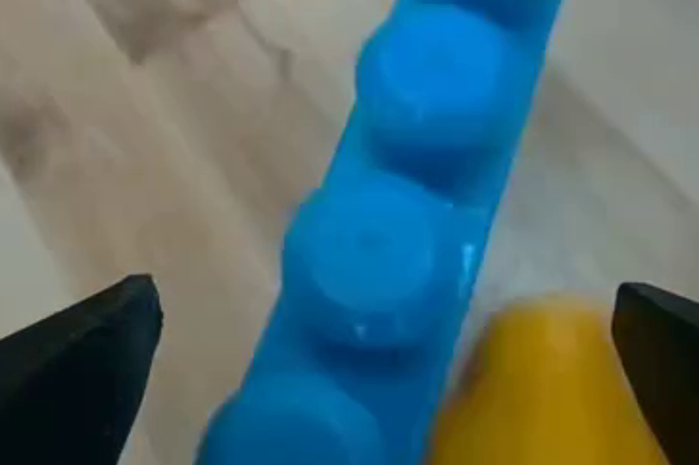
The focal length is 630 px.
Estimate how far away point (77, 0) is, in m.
0.188
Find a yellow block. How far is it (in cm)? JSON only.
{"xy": [561, 429], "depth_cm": 12.6}
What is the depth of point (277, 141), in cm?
16.2
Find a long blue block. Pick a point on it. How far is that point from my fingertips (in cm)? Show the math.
Where the fingertips would meet: pixel (392, 305), depth ≈ 10.9 cm
Long blue block: pixel (388, 243), depth ≈ 9.0 cm
Ahead = object depth - fingertip depth = 9.0 - 10.9 = -1.9 cm
Right of the fingertips ≈ -0.2 cm
Down from the fingertips ≈ -1.2 cm
Total distance = √(ahead² + right² + down²) = √((-1.9)² + (-0.2)² + (-1.2)²) = 2.3 cm
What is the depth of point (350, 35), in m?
0.171
